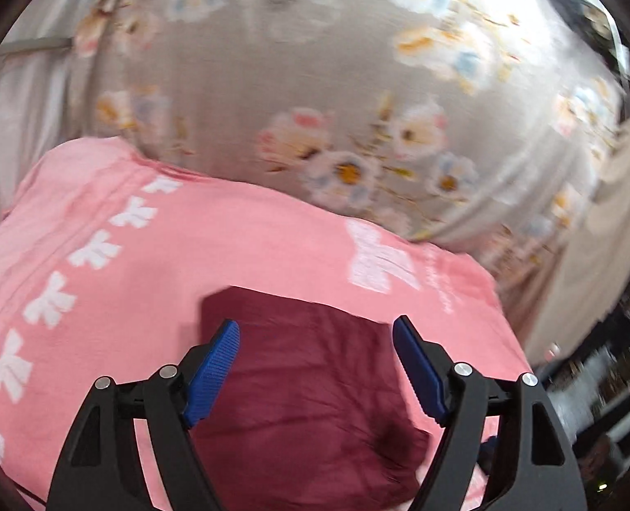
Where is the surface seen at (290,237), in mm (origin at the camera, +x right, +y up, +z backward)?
(-57, 42, -580)

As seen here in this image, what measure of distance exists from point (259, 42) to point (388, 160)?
43.9 centimetres

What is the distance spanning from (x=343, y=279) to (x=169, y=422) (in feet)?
1.655

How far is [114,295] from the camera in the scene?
0.306m

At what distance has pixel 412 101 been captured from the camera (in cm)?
49.7

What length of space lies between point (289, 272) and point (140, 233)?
0.331 meters

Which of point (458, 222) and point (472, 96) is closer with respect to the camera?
point (472, 96)

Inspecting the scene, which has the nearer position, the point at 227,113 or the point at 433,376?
the point at 433,376

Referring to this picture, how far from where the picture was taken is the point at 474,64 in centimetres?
40.6

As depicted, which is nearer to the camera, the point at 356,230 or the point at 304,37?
the point at 304,37

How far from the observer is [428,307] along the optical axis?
0.562 m

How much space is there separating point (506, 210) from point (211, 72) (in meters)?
0.941

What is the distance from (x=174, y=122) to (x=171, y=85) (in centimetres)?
10.7

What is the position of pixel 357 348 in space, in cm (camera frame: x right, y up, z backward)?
(6.8, -15.1, -38.8)

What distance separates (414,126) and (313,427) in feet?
2.154

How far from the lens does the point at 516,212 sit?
0.647 meters

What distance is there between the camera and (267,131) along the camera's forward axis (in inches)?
21.51

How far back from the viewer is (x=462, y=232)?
733mm

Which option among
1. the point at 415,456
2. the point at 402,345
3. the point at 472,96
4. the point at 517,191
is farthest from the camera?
the point at 517,191

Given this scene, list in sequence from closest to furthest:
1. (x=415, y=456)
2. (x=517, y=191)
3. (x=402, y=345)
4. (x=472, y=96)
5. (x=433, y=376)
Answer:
(x=433, y=376) < (x=402, y=345) < (x=415, y=456) < (x=472, y=96) < (x=517, y=191)

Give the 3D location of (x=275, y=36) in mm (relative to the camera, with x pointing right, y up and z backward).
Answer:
(-83, 464, -381)

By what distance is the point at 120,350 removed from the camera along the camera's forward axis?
248 mm

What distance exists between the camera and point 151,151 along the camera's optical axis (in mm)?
579
